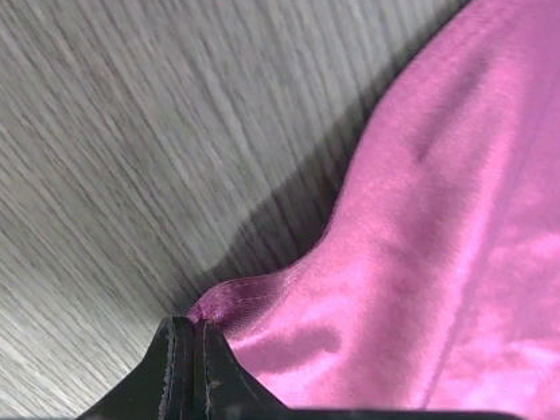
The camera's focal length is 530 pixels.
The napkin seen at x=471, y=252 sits 3 inches from the gripper's fingertips.
